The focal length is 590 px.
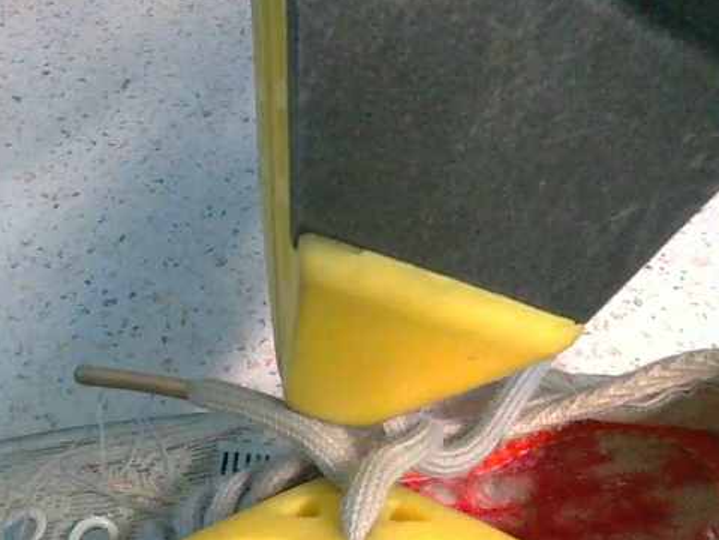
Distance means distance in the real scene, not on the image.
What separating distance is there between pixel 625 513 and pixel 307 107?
0.094 meters

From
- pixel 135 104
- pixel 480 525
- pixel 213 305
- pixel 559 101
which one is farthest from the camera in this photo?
pixel 135 104

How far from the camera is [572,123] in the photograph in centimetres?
5.4

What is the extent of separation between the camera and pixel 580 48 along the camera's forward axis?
2.00 inches

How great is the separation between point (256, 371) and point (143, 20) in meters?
0.210

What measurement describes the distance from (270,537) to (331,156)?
0.048 metres

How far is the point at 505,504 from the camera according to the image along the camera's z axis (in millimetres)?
108

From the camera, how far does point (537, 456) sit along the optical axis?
11.2 centimetres

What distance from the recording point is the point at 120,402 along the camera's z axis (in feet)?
0.574

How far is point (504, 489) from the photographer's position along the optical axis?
11.0 centimetres

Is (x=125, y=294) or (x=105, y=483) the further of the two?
(x=125, y=294)

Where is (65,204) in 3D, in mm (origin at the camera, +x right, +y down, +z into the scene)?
(-113, -25, 222)

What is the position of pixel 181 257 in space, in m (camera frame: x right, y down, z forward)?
(-0.064, -0.004, 0.210)

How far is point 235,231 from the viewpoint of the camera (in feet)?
0.717

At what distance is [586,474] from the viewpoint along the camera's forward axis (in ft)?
0.356

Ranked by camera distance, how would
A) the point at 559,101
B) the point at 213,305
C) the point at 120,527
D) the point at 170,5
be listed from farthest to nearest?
the point at 170,5 → the point at 213,305 → the point at 120,527 → the point at 559,101

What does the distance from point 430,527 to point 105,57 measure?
278 mm

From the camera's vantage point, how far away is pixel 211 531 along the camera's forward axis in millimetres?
71

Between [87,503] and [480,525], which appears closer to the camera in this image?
[480,525]

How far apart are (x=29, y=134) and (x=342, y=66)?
0.242 metres

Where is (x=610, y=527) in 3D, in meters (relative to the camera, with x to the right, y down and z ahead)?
(0.045, 0.046, 0.102)

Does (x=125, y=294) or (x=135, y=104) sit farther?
(x=135, y=104)

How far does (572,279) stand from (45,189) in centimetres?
22.2
